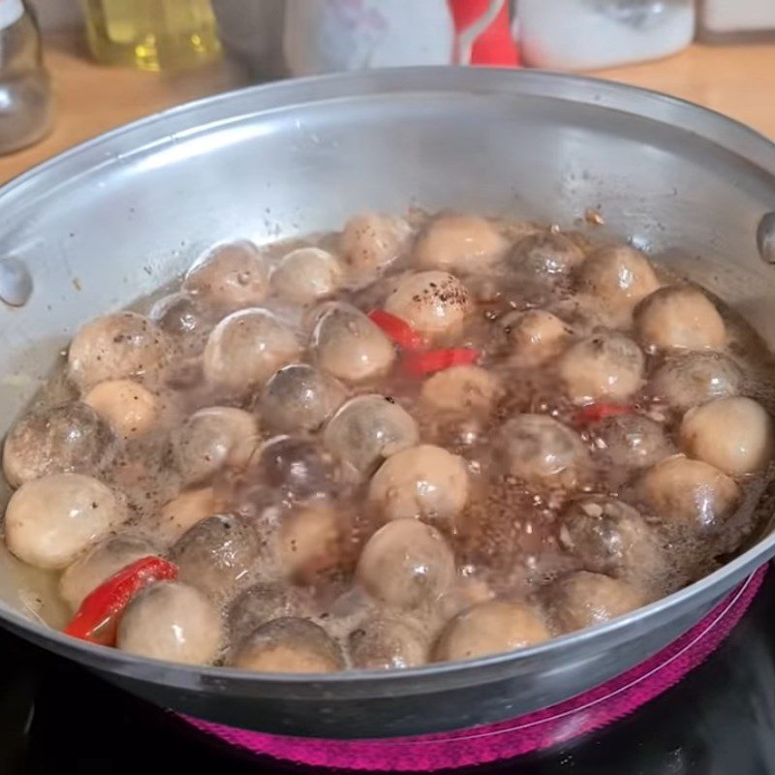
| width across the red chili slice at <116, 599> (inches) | 0.4 |
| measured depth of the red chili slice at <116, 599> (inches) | 21.0 |
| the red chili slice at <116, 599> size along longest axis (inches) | 1.5 |
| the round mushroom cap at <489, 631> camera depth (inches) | 19.9 |
